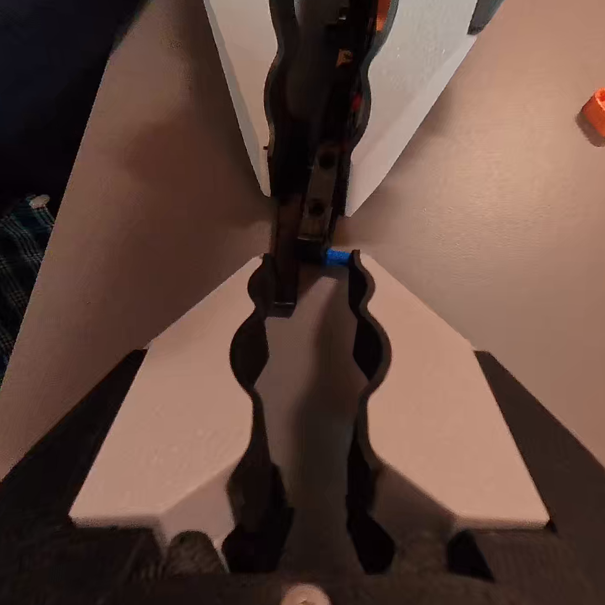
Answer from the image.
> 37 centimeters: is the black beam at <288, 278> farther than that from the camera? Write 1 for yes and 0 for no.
0
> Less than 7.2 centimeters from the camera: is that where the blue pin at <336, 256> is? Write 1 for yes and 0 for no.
0
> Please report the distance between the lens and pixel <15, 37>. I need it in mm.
155 millimeters
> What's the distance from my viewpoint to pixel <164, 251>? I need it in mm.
161 millimeters
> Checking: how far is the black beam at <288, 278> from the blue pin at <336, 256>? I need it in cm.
1.8 centimeters
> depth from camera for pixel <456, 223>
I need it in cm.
15.7 centimeters
